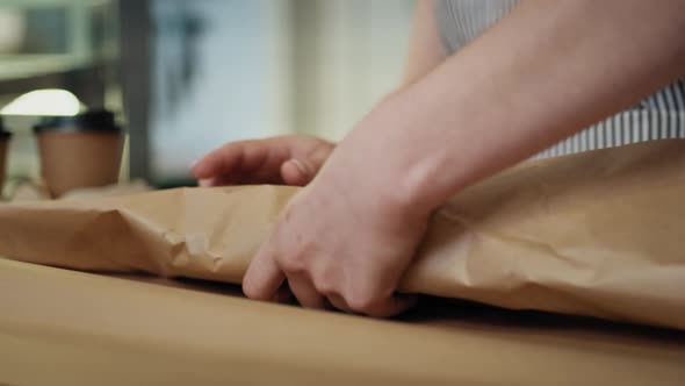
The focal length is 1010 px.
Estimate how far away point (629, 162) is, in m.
0.540
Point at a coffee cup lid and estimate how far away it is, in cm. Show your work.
Pixel: (79, 122)
Endpoints: (34, 126), (115, 121)
Apparent size = √((115 − 34)² + (126 − 121)²) = 81 px
True size ≈ 8.3 cm
Distance = focal length × true size / apparent size = 1010 × 8.3 / 81 = 103.5 cm
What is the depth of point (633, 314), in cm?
52.0
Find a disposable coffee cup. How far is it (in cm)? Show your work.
Pixel: (79, 151)
Endpoints: (41, 166), (122, 134)
Apparent size = √((122 − 41)² + (166 − 134)²) = 87 px
True size ≈ 9.0 cm
Distance = focal length × true size / apparent size = 1010 × 9.0 / 87 = 104.5 cm
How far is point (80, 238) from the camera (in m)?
0.590
